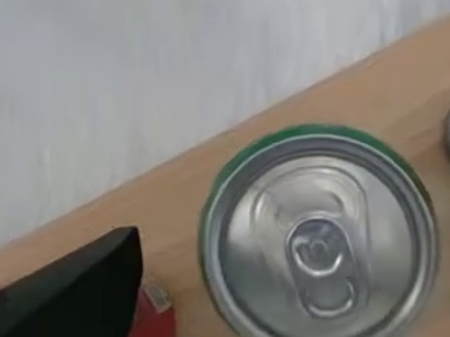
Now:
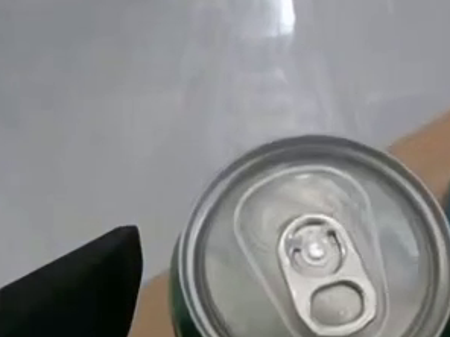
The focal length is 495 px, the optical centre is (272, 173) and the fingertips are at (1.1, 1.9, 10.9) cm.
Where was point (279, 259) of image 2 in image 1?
[286, 249]
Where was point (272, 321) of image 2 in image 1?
[276, 296]
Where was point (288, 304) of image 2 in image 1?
[289, 288]
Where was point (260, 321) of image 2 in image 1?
[266, 294]
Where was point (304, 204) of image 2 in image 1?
[313, 199]
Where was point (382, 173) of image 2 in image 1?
[387, 176]
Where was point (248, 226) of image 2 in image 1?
[263, 215]
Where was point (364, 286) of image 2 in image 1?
[354, 281]
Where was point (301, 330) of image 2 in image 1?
[299, 308]
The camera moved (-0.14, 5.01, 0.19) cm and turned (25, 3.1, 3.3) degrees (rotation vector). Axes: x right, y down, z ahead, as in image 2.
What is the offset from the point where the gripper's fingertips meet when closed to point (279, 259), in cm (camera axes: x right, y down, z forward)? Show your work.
In image 1: (286, 249)
Lens distortion: small
With the camera's turn undone = (286, 249) rotated by (-25, -3.1, -3.3) degrees = (271, 503)
Shift in y = 503 - 259 = 244 px
Pixels from centre = 503 - 173 = 330 px
Depth = (focal length * move down - pixels from centre * move ahead) / shift = (495 * 5.01 - 330 * 0.19) / 244 = (2479.95 - 62.7) / 244 = 2417.25 / 244 = 9.9 cm
Right of the camera = (x - centre x) * depth / focal length = (279 - 272) * 9.9 / 495 = 0.1 cm
Down from the camera = (y - centre y) * depth / focal length = (259 - 173) * 9.9 / 495 = 1.7 cm
Offset = (right, down, depth) - fingertips = (0.1, 1.7, 9.9) - (1.1, 1.9, 10.9) = (-1.0, -0.2, -1.0) cm
Between the fingers? yes
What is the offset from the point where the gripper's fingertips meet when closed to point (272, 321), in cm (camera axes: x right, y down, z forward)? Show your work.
In image 1: (276, 296)
Lens distortion: small
With the camera's turn undone = (276, 296) rotated by (-25, -3.1, -3.3) degrees = (263, 574)
Shift in y = 574 - 321 = 253 px
Pixels from centre = 574 - 173 = 401 px
Depth = (focal length * move down - pixels from centre * move ahead) / shift = (495 * 5.01 - 401 * 0.19) / 253 = (2479.95 - 76.19) / 253 = 2403.76 / 253 = 9.5 cm
Right of the camera = (x - centre x) * depth / focal length = (272 - 272) * 9.5 / 495 = 0.0 cm
Down from the camera = (y - centre y) * depth / focal length = (321 - 173) * 9.5 / 495 = 2.8 cm
Offset = (right, down, depth) - fingertips = (0.0, 2.8, 9.5) - (1.1, 1.9, 10.9) = (-1.1, 0.9, -1.4) cm
Between the fingers? yes
